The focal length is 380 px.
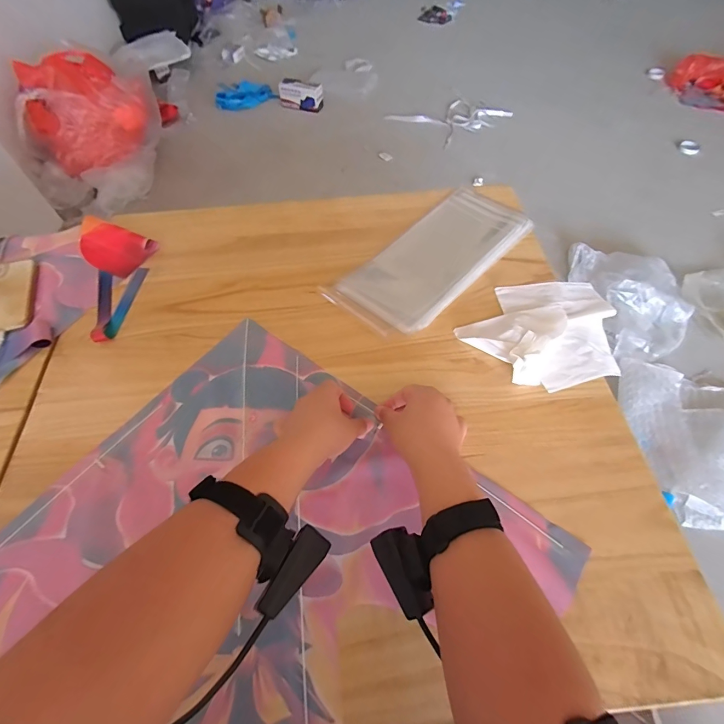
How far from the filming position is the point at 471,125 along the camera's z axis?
68.01 inches

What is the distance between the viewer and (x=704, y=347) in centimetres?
106.9

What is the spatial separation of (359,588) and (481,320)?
38.8 centimetres

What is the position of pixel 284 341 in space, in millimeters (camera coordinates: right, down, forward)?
(-113, -30, 555)

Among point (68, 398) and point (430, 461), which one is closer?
point (430, 461)

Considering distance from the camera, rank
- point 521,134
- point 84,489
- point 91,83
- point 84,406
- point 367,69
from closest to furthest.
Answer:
1. point 84,489
2. point 84,406
3. point 91,83
4. point 521,134
5. point 367,69

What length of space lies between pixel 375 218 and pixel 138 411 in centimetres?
49.7

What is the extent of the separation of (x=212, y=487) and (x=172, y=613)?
9.2cm

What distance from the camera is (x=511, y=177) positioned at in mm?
1632

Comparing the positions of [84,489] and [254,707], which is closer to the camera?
[254,707]

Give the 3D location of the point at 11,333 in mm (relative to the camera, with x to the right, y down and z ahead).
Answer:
(-521, -43, 567)

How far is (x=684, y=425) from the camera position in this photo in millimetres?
965

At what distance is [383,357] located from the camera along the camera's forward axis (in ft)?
1.762

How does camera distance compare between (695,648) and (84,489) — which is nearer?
(695,648)

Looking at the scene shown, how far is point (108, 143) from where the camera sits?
1.436 metres

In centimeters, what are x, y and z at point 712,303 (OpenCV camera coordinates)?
(108.1, -18.1, 117.4)

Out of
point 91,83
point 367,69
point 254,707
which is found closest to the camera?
point 254,707

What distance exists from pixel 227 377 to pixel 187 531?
29.5 cm

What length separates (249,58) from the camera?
86.78 inches

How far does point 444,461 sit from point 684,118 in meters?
2.147

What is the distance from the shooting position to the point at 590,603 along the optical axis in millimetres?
379

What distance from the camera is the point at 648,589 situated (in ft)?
1.262

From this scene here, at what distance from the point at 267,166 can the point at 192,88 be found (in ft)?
2.518
